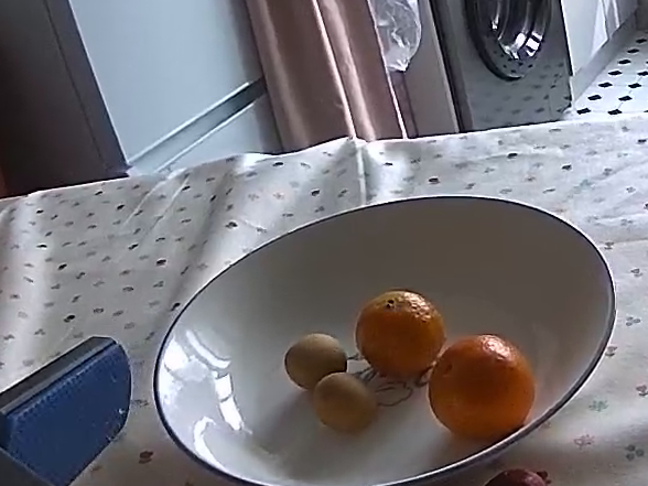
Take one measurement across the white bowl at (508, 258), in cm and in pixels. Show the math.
Real span ≈ 19.8 cm
Opposite edges: (157, 412), (613, 292)
Apparent span = √((613 − 157)² + (412 − 292)²) = 472 px
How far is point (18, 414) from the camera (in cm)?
9.3
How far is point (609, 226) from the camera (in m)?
0.44
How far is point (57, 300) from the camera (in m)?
0.51
